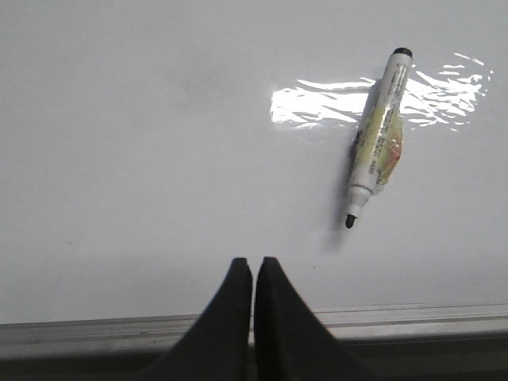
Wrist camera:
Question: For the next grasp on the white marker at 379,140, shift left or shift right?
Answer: right

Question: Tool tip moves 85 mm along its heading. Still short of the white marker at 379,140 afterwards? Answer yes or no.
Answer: yes

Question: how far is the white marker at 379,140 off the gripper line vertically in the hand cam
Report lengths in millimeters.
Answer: up 6 mm

